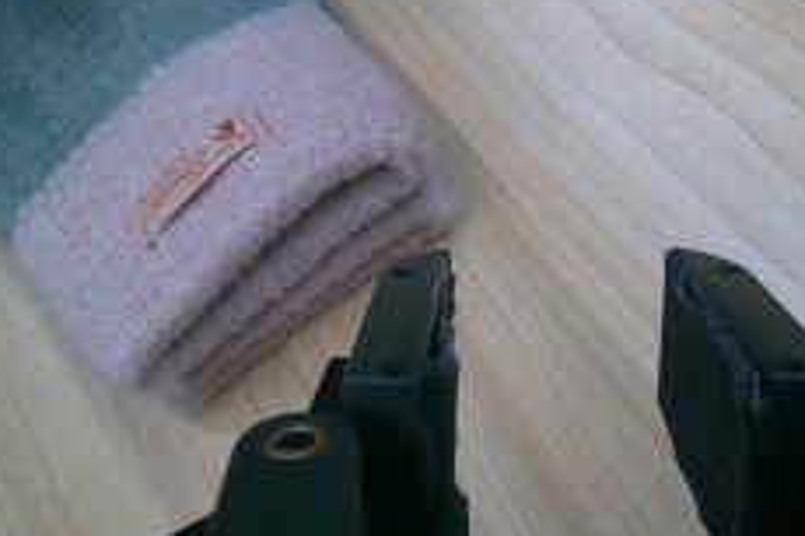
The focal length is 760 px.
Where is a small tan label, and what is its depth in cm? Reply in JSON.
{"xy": [236, 134], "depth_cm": 15.5}
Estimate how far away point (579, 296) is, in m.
0.166
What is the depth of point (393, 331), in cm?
8.2
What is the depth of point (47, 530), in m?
0.161
